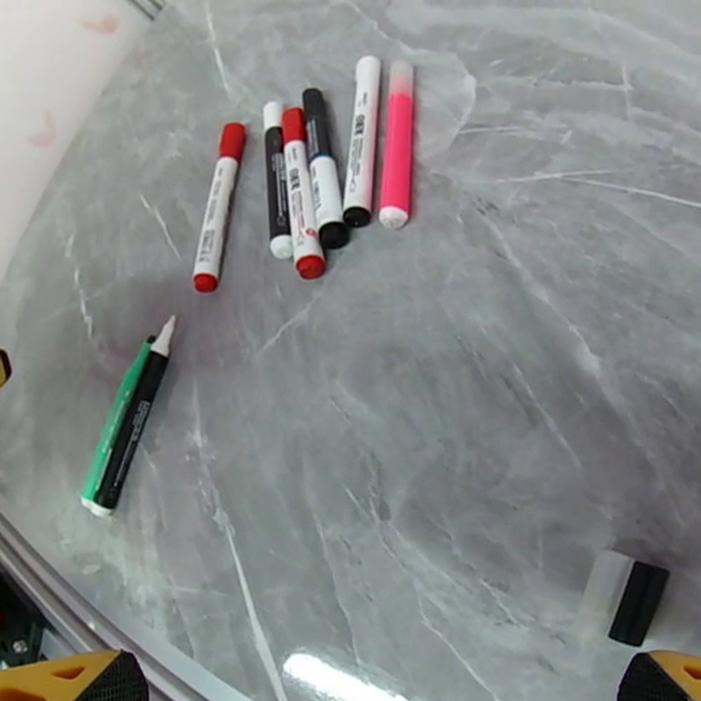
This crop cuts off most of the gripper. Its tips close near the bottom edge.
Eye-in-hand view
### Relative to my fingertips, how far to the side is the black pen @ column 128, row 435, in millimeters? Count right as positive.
-163

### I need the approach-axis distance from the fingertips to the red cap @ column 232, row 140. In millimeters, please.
365

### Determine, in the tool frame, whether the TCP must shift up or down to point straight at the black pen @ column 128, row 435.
down

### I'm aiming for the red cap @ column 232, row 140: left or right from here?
left

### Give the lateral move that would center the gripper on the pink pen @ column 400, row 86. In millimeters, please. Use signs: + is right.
+11

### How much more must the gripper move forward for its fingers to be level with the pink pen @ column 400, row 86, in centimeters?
31.3

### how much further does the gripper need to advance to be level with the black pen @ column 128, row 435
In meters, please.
0.236

